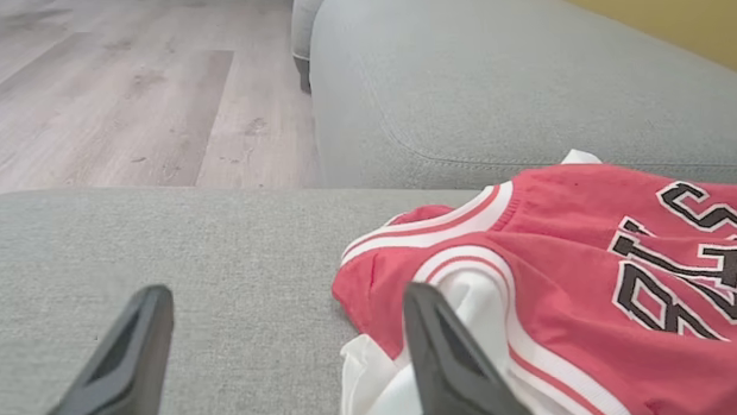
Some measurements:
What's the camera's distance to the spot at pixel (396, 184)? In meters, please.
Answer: 0.610
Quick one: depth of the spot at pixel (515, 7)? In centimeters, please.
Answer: 115.5
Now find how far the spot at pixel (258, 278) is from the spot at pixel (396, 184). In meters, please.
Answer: 0.330
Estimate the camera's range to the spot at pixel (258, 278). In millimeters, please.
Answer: 297
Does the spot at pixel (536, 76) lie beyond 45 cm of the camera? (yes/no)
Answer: yes
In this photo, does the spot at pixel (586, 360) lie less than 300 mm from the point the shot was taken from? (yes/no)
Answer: yes
